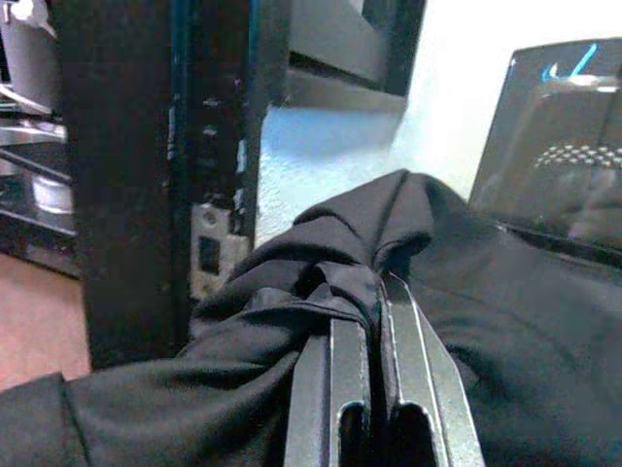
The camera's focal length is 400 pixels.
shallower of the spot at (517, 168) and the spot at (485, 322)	spot at (485, 322)
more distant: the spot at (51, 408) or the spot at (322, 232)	spot at (322, 232)
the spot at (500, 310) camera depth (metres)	0.116
